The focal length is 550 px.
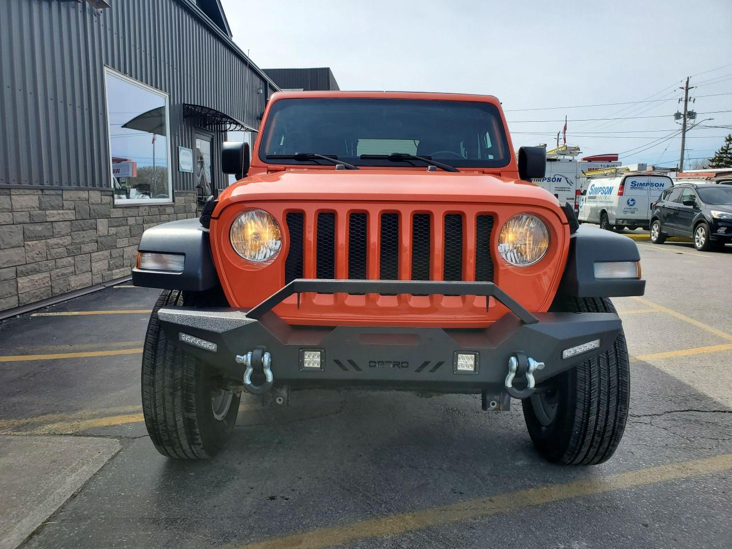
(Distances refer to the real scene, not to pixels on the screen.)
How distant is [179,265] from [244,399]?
168 cm

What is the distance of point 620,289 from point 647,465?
1.13 m

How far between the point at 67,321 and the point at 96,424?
10.0 ft

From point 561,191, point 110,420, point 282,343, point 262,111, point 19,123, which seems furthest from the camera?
point 561,191

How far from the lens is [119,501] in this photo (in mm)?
2541

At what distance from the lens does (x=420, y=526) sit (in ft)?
7.77

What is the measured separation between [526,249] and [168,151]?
9.63 m

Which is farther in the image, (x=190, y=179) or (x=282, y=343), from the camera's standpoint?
(x=190, y=179)

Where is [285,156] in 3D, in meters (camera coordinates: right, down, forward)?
(-0.51, -0.75, 3.51)

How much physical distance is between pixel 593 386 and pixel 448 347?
89cm

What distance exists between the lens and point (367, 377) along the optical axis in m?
2.27

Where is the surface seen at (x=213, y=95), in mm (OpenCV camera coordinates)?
(-3634, -4275, 13195)

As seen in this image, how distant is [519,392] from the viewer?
7.38ft

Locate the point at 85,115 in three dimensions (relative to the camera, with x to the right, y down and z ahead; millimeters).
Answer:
(-3804, -2152, 7504)

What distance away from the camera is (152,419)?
265 centimetres

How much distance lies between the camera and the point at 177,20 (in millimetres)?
10773

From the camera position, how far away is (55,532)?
230cm

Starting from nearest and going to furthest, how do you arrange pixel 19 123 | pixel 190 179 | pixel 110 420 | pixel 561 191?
pixel 110 420 < pixel 19 123 < pixel 190 179 < pixel 561 191

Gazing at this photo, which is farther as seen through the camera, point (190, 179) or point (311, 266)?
point (190, 179)

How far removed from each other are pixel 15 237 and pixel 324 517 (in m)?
5.41

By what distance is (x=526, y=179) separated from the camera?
4066mm

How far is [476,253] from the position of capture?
8.02ft

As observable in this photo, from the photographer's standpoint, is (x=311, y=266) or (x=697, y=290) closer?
(x=311, y=266)
